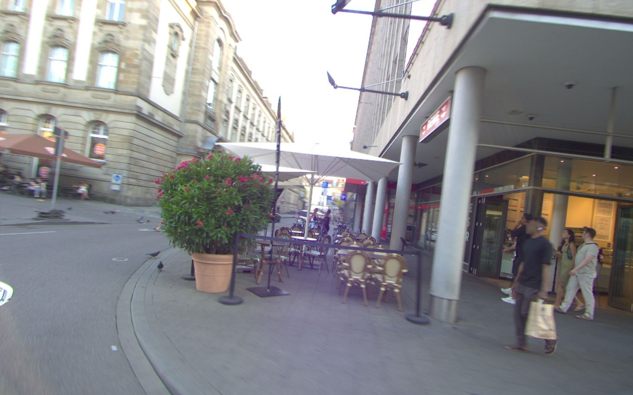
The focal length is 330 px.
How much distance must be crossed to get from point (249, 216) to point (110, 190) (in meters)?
21.3

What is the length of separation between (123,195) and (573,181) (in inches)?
973

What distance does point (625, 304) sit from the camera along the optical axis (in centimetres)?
889

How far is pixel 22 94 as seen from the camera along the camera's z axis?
76.8ft

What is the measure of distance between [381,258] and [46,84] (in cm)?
2756

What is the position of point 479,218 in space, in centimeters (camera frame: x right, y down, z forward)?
(549, 40, 1106)

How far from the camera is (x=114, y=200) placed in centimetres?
2242

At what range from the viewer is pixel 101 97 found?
22.9 meters

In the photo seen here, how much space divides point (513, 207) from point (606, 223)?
2.95 meters

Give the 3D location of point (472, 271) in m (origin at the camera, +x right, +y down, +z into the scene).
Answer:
(5.29, 2.15, 11.12)

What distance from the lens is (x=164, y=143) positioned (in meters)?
26.8

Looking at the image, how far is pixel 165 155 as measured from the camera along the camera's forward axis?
1071 inches

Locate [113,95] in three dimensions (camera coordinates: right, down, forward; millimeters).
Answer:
(-14397, -7525, 22907)

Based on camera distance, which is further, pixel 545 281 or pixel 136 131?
pixel 136 131

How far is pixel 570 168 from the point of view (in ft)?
29.4

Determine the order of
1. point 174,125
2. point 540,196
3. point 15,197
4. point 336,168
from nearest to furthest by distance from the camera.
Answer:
point 540,196 < point 336,168 < point 15,197 < point 174,125

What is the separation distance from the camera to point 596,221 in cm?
1185

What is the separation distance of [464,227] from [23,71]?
1240 inches

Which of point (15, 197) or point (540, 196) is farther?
point (15, 197)

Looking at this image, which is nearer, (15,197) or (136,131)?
(15,197)

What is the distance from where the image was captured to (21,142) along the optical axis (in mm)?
17667

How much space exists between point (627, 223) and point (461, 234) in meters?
6.91

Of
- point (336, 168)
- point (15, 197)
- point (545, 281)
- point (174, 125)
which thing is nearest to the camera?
point (545, 281)
